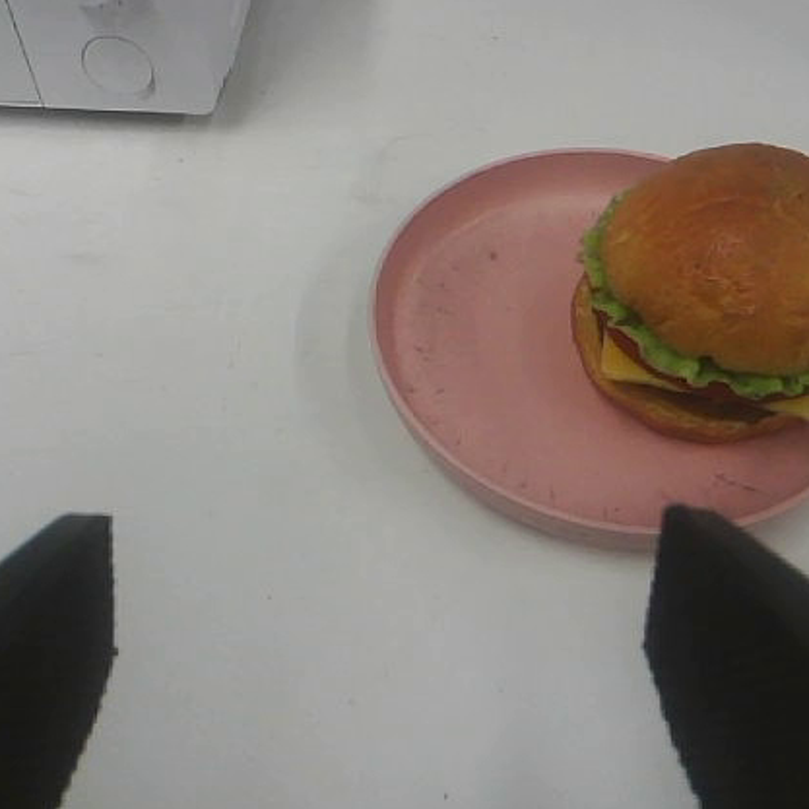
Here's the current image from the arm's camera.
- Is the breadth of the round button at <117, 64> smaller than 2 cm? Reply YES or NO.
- NO
